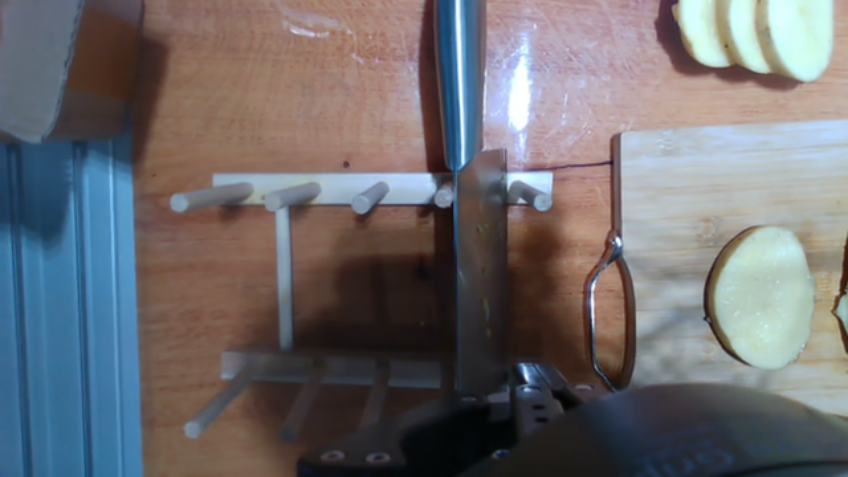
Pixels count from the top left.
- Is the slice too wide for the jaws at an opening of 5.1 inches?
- no
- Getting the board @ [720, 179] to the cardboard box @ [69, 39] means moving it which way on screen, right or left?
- left
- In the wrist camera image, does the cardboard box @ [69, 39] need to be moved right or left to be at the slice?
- right
